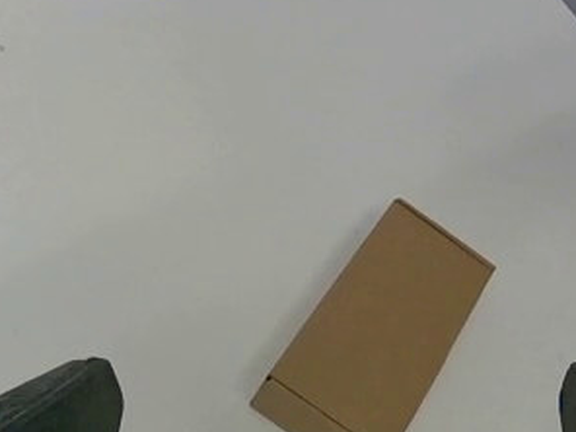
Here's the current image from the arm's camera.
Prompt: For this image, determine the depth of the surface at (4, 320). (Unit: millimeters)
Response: 492mm

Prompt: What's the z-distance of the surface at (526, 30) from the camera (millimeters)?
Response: 785mm

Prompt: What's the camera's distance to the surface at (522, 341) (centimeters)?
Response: 58.8cm

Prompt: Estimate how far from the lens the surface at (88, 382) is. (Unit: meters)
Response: 0.137m

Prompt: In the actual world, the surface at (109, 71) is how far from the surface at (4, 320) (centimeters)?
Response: 21.8cm

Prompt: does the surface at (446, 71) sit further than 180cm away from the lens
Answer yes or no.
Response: No

